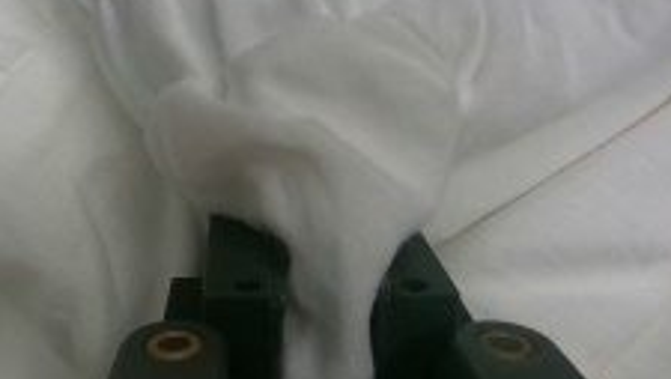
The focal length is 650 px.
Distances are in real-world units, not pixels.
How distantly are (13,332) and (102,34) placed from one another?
54 mm

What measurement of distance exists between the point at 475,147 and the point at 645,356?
0.152ft

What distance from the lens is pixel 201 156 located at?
3.65 inches

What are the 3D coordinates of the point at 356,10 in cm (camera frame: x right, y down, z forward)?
(0.3, -2.9, 10.8)

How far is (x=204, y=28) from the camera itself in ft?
0.339

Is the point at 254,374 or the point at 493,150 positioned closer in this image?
the point at 254,374

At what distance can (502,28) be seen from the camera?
0.383 ft

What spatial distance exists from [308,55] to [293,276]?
0.033m

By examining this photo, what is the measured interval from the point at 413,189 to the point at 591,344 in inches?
1.88

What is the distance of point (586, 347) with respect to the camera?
4.58 inches

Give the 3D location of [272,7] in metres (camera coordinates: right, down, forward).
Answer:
(-0.010, -0.029, 0.104)

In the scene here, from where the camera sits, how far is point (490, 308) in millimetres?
115

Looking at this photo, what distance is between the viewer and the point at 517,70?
0.116 metres

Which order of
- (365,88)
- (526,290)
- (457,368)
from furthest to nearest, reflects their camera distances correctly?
(526,290) > (365,88) > (457,368)

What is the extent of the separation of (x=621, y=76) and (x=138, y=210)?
9.3 cm

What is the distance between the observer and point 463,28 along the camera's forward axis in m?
0.113

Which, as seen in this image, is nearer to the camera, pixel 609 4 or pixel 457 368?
pixel 457 368

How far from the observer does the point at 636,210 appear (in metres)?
0.127

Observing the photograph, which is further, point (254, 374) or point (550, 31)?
point (550, 31)

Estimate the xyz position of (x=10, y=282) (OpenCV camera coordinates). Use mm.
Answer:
(-53, 15, 99)

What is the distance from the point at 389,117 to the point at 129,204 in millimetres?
46

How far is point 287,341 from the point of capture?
84mm

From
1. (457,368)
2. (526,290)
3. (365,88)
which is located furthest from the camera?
(526,290)
